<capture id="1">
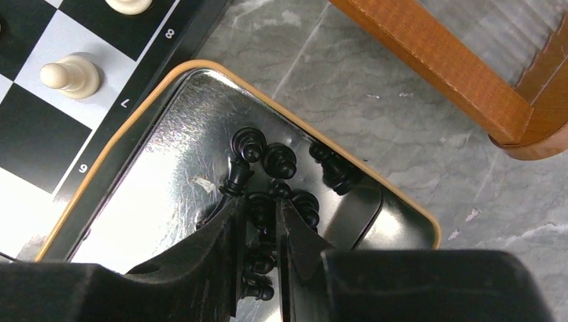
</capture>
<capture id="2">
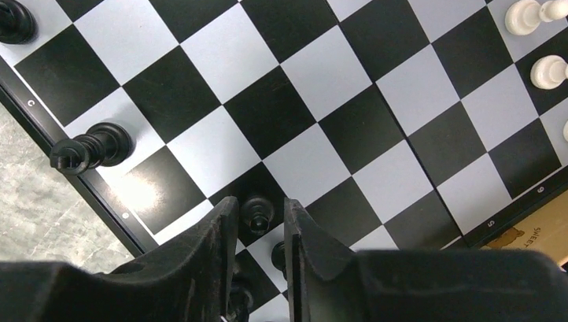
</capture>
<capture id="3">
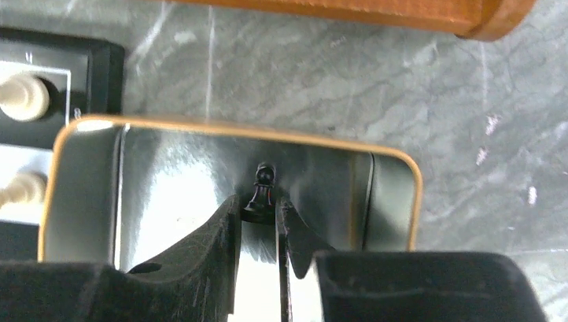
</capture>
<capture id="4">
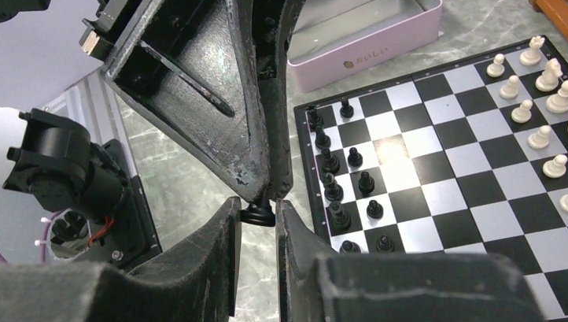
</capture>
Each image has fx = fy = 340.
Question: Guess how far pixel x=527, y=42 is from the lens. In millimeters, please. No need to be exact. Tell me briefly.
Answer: Close to 377 millimetres.

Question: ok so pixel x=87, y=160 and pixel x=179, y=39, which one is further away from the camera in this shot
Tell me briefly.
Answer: Pixel x=87, y=160 is farther.

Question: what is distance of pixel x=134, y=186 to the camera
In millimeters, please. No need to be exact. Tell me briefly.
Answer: Close to 457 millimetres.

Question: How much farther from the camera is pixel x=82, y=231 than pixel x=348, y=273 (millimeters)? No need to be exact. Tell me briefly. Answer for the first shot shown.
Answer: I'd say 116 millimetres.

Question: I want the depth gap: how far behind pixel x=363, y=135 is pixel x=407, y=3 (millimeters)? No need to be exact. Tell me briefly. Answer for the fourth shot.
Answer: Pixel x=407, y=3 is farther by 93 millimetres.

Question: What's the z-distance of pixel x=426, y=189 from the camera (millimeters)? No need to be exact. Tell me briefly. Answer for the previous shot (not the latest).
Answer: 160 millimetres.

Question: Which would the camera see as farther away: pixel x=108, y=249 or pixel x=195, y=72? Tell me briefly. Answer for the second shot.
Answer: Pixel x=108, y=249, by depth.

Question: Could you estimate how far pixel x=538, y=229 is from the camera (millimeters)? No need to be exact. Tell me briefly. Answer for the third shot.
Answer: About 165 millimetres.

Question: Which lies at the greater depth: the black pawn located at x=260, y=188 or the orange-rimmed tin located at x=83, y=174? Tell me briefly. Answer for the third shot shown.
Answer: The black pawn lies farther out.

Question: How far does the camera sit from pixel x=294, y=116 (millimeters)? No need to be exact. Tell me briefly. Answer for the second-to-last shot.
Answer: 154 millimetres.

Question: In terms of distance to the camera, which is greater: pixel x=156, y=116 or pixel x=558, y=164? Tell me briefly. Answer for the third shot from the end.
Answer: I'd go with pixel x=558, y=164.

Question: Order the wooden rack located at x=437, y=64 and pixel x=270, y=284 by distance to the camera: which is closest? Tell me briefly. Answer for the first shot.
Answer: The closer one is the wooden rack located at x=437, y=64.

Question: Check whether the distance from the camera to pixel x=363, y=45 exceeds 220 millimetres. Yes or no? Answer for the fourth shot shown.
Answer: yes

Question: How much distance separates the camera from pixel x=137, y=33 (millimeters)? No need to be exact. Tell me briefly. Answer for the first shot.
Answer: It's roughly 127 millimetres from the lens.

